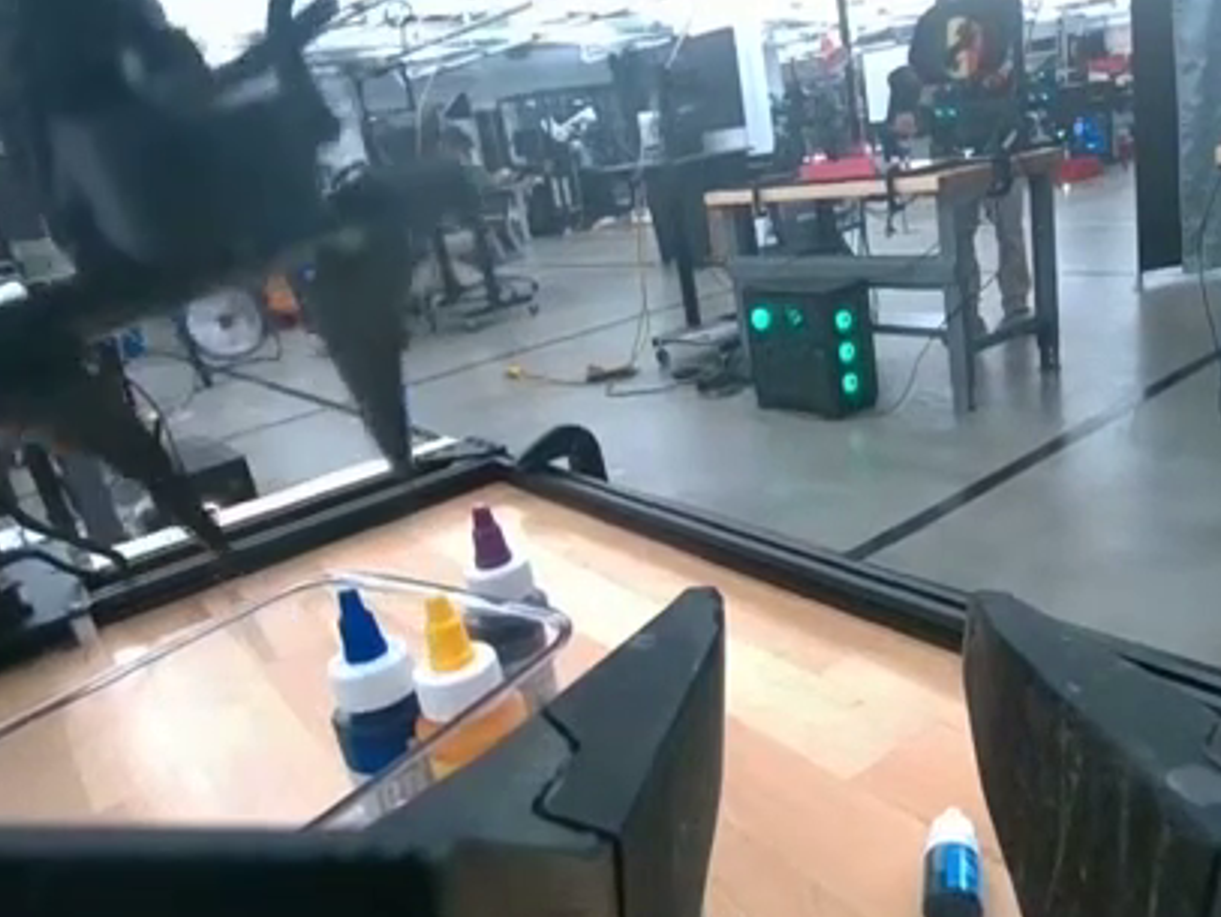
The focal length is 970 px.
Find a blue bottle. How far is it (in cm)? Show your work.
Pixel: (371, 671)
Endpoints: (333, 687), (414, 680)
Size in pixels = √((414 − 333)² + (687 − 680)²) = 81 px
Real size ≈ 2.6 cm
Distance = focal length × real size ÷ size in pixels = 970 × 2.6 ÷ 81 = 31.1 cm
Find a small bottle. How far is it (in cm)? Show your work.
Pixel: (458, 680)
Endpoints: (418, 699), (495, 653)
Size in pixels = √((495 − 418)² + (699 − 653)²) = 90 px
Real size ≈ 2.8 cm
Distance = focal length × real size ÷ size in pixels = 970 × 2.8 ÷ 90 = 30.2 cm
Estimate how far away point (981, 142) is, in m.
3.38
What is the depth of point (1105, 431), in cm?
304.4
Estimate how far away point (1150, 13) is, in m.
4.31
